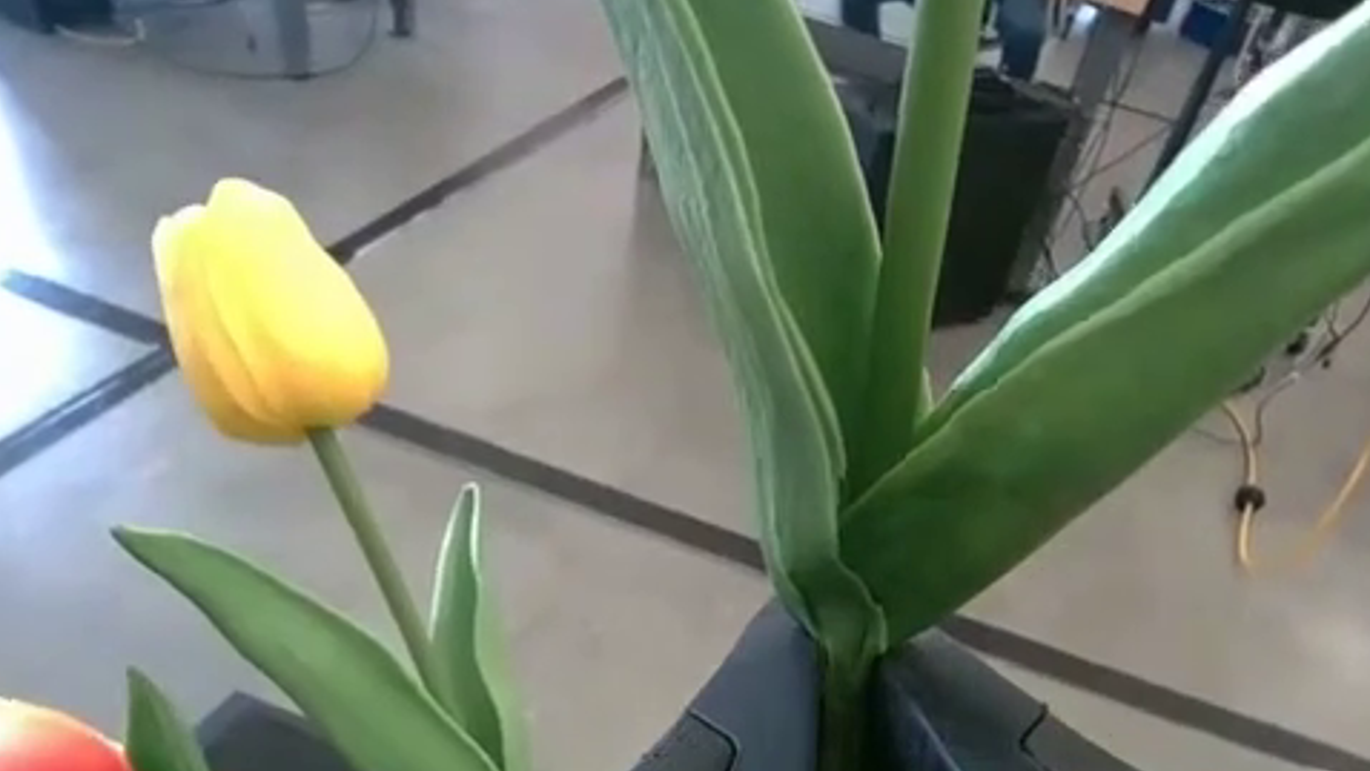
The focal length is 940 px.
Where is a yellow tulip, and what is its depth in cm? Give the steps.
Position in the image: (273, 331)
Endpoints: (190, 208), (329, 425)
Apparent span = √((329 − 190)² + (425 − 208)²) = 258 px
Actual span ≈ 4.4 cm
Distance from the camera = focal length × actual span / apparent span = 940 × 4.4 / 258 = 16.0 cm
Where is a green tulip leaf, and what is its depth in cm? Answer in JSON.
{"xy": [471, 674], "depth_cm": 19.4}
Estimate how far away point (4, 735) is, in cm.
7.3
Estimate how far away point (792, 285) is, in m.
0.089
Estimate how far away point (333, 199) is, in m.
2.394
